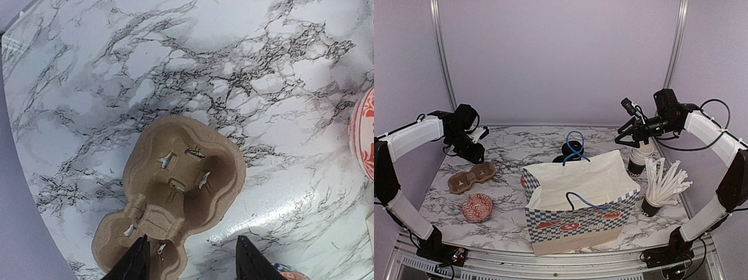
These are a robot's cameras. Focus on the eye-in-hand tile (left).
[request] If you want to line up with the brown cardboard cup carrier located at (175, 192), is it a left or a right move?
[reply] Left, I think.
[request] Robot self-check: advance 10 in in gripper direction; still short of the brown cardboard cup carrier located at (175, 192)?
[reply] No.
